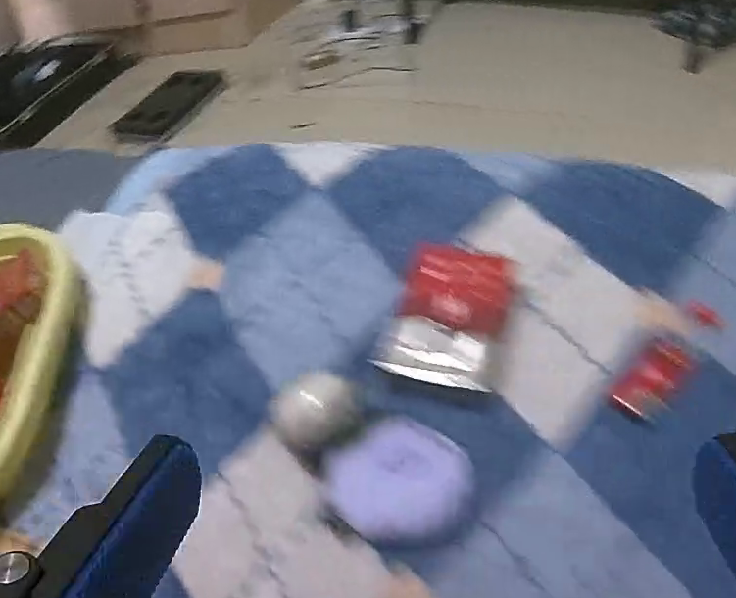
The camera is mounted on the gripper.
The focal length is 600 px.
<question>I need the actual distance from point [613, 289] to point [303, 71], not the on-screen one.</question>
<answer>59.6 inches</answer>
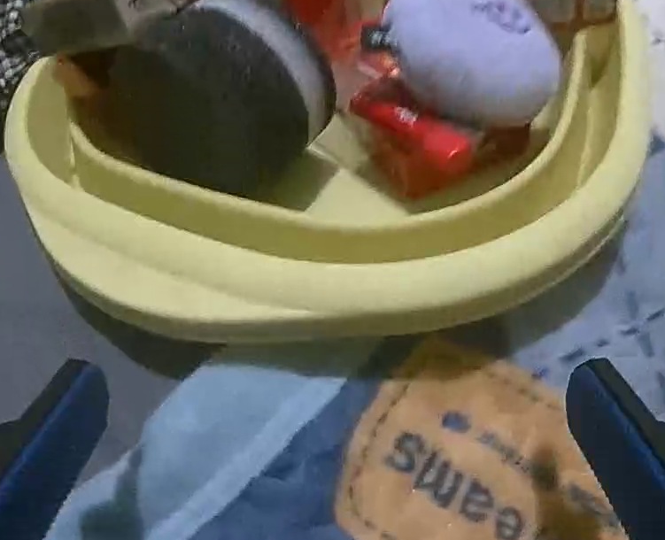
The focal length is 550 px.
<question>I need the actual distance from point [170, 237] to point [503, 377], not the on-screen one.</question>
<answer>4.1 inches</answer>
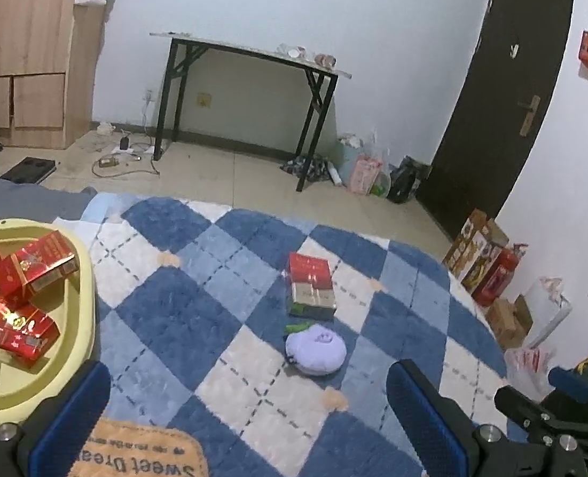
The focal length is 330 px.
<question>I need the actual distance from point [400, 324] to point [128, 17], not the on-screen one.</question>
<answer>85.2 inches</answer>
